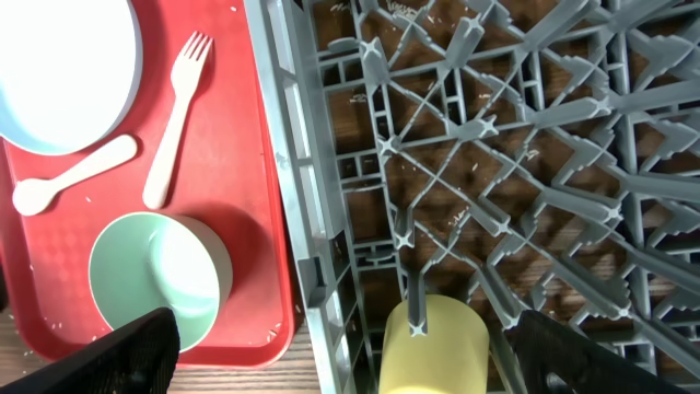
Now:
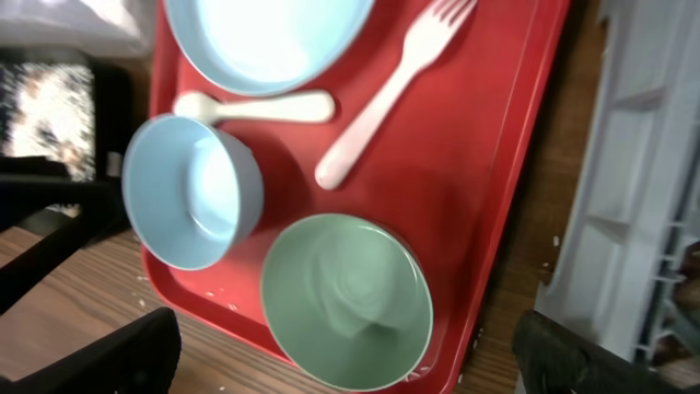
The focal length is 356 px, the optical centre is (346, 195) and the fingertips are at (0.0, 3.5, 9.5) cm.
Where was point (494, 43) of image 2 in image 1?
[234, 63]
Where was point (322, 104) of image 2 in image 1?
[128, 144]
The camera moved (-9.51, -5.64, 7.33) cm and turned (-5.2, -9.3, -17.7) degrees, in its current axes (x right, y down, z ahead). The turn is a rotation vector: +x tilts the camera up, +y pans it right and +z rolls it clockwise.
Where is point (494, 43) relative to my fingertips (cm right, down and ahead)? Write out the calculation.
Same point in image 1: (234, 63)
Lens distortion: small
Without the rotation = (234, 63) rotated by (5.2, 9.3, 17.7) degrees = (341, 10)
Shift in x = 341 - 494 = -153 px
Pixels from centre = 341 - 346 = -5 px
Depth = (focal length * move right - pixels from centre * move ahead) / shift = (356 * (-9.51) - (-5) * 7.33) / (-153) = (-3385.56 - (-36.65)) / (-153) = -3348.91 / (-153) = 21.9 cm
Right of the camera ≈ 9.2 cm
Down from the camera ≈ -9.5 cm
Offset = (right, down, depth) - fingertips = (9.2, -9.5, 21.9) - (0.0, 3.5, 9.5) = (9.2, -13.0, 12.4) cm
Would the fingertips close on that exact spot? no
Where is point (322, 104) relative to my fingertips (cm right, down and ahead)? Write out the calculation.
Same point in image 1: (128, 144)
Lens distortion: small
Without the rotation = (128, 144) rotated by (5.2, 9.3, 17.7) degrees = (224, 64)
Shift in x = 224 - 322 = -98 px
Pixels from centre = 224 - 346 = -122 px
Depth = (focal length * move right - pixels from centre * move ahead) / shift = (356 * (-9.51) - (-122) * 7.33) / (-98) = (-3385.56 - (-894.26)) / (-98) = -2491.3 / (-98) = 25.4 cm
Right of the camera = (x - centre x) * depth / focal length = (322 - 346) * 25.4 / 356 = -1.7 cm
Down from the camera = (y - centre y) * depth / focal length = (104 - 195) * 25.4 / 356 = -6.5 cm
Offset = (right, down, depth) - fingertips = (-1.7, -6.5, 25.4) - (0.0, 3.5, 9.5) = (-1.7, -10.0, 15.9) cm
Would the fingertips close on that exact spot? no
